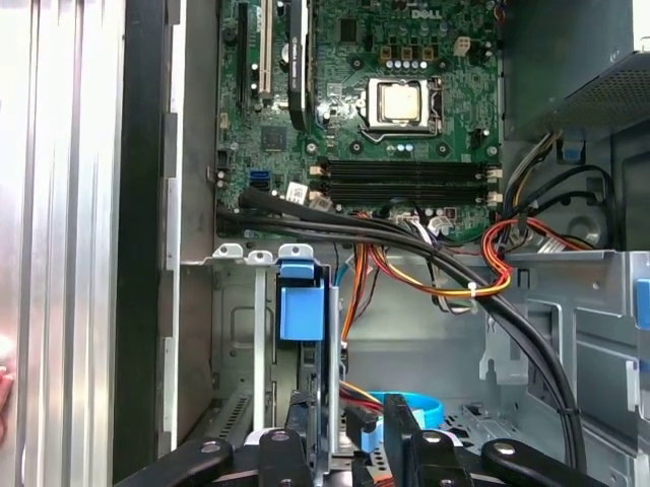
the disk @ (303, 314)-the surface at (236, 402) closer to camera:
The disk @ (303, 314)
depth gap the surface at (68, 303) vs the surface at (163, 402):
17 centimetres
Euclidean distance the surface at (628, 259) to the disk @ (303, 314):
17 centimetres
